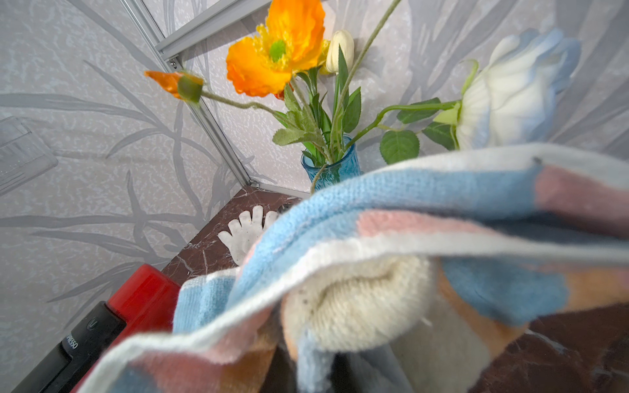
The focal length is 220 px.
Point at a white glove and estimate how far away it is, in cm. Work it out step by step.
Pixel: (245, 228)
Edges: (229, 250), (262, 207)
Size in pixels = √((262 − 229)² + (250 − 207)²) = 54 px
Real size ≈ 13.4 cm
Depth = focal length × real size / size in pixels = 220 × 13.4 / 54 = 54.6 cm
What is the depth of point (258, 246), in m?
0.07
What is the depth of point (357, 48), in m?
0.31
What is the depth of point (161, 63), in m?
0.55
